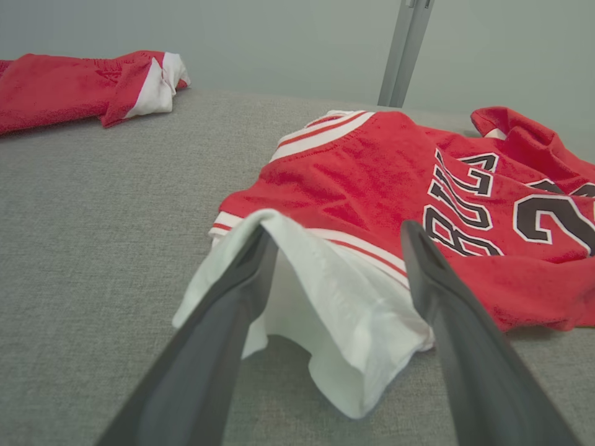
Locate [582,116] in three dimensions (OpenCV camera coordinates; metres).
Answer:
(0.796, -0.299, 0.734)

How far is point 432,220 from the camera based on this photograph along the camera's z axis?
20.3 centimetres

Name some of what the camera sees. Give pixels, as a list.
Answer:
- white sleeve (331, 297)

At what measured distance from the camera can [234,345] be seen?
0.237 feet

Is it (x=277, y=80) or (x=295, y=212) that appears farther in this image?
(x=277, y=80)

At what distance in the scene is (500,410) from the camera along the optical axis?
50 millimetres

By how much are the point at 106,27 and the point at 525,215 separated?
2.525 feet

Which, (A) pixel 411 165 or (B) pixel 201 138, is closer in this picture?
(A) pixel 411 165

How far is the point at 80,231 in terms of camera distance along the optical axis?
0.654 ft

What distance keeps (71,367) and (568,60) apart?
3.354 feet

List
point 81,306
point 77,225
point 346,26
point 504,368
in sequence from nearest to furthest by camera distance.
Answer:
point 504,368 → point 81,306 → point 77,225 → point 346,26

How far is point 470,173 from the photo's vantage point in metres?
0.24

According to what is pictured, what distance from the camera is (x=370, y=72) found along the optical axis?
66.5 centimetres

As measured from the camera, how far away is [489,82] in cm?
68.3

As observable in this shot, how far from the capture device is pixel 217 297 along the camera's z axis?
0.07m

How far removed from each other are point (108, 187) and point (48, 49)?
62.2 cm

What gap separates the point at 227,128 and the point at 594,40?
900 millimetres

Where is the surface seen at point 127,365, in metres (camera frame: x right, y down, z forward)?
(-0.079, 0.067, 0.149)
